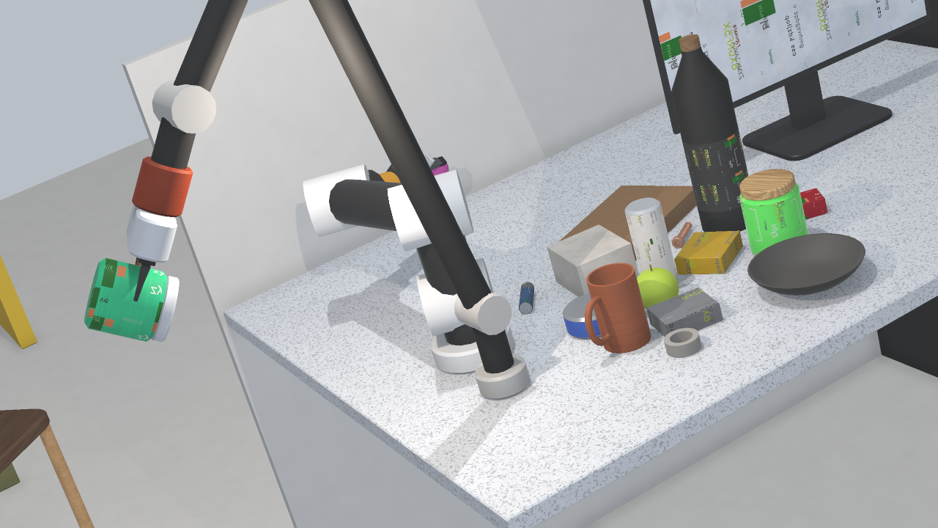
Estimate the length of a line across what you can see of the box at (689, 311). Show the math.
Physical size: about 9.5 cm
Endpoints: (653, 326), (716, 301)
Size in pixels = sqrt((716 - 653)^2 + (326 - 301)^2) = 68 px
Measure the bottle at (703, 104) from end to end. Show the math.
Physical size: about 31.4 cm
Endpoints: (688, 35), (731, 230)
Size in pixels = sqrt((731 - 688)^2 + (230 - 35)^2) = 200 px
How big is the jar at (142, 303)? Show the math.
Physical size: about 9.9 cm
Endpoints: (90, 291), (174, 311)
Size in pixels = sqrt((174 - 90)^2 + (311 - 291)^2) = 86 px
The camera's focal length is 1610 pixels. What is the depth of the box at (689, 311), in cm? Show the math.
Distance = focal length * physical size / size in pixels = 1610 * 9.5 / 68 = 224.9 cm
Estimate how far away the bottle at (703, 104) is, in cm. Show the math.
Distance = focal length * physical size / size in pixels = 1610 * 31.4 / 200 = 252.8 cm
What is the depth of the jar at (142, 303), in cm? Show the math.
Distance = focal length * physical size / size in pixels = 1610 * 9.9 / 86 = 185.3 cm
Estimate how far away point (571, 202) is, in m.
2.786
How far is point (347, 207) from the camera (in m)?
2.426
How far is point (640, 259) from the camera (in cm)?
237.4
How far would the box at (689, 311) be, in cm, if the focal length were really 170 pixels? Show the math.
Distance = focal length * physical size / size in pixels = 170 * 9.5 / 68 = 23.8 cm
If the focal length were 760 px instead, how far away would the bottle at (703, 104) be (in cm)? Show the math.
Distance = focal length * physical size / size in pixels = 760 * 31.4 / 200 = 119.3 cm
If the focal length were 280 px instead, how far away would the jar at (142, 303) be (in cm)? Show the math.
Distance = focal length * physical size / size in pixels = 280 * 9.9 / 86 = 32.2 cm
